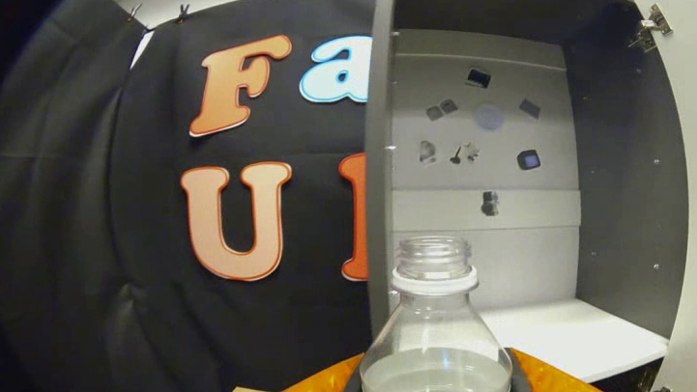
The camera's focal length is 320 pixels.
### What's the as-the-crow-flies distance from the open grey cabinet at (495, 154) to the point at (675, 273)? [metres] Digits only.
0.367

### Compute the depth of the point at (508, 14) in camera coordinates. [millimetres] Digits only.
397

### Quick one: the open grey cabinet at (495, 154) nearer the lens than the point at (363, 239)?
Yes

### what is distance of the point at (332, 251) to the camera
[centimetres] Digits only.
66.8

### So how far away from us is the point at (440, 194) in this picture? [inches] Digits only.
19.2

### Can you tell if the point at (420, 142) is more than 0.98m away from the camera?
No

